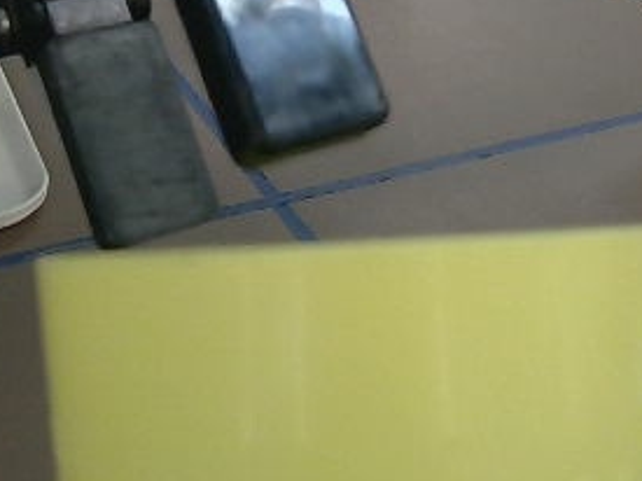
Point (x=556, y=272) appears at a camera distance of 11 centimetres.
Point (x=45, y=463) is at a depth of 45 centimetres.
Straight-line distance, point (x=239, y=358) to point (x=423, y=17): 76 centimetres.
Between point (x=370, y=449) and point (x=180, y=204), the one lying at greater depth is point (x=180, y=204).
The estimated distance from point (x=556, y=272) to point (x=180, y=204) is 19 centimetres.
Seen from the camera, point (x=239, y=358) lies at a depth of 10 centimetres.
